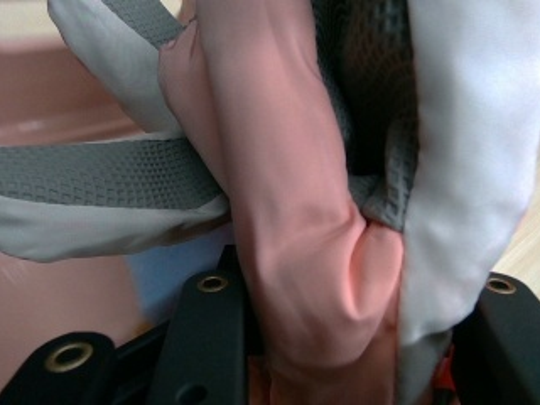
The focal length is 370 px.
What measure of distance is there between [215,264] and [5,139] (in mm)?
121

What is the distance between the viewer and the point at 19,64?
162 millimetres

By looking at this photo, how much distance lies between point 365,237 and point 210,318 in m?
0.03

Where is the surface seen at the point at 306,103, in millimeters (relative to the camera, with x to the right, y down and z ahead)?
(6, -17, 61)

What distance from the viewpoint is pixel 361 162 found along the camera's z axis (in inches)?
3.07

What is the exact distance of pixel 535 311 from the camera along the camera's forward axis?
0.205ft

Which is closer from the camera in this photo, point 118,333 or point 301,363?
point 301,363

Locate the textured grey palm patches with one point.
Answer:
(95,172)

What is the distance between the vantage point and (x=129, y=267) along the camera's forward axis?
0.19m

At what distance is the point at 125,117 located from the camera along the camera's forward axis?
217mm

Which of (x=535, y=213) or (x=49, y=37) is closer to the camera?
(x=49, y=37)

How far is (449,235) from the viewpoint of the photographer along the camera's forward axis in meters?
0.06

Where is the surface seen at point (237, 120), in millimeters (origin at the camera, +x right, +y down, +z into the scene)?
(-5, -14, 62)

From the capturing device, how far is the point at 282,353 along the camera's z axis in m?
0.07

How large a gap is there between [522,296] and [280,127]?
57 millimetres

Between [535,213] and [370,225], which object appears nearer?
[370,225]

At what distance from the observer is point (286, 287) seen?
0.07 meters

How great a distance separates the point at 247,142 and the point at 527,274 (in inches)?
13.13
